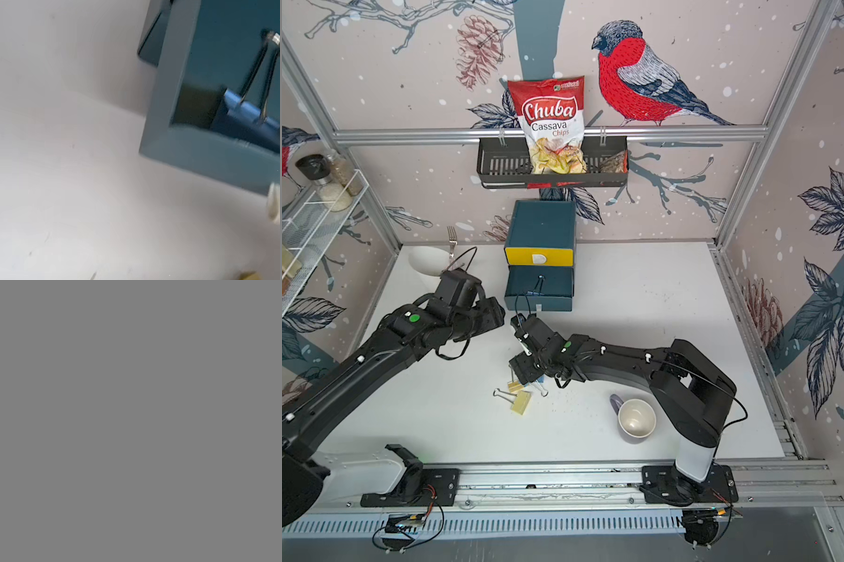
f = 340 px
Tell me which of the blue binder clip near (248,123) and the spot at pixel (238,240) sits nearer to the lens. blue binder clip near (248,123)
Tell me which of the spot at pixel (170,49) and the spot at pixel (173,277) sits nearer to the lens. spot at pixel (170,49)
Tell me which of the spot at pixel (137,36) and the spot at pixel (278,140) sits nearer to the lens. spot at pixel (278,140)
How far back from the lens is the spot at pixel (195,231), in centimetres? 30.9
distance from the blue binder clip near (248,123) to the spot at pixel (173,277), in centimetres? 14.5
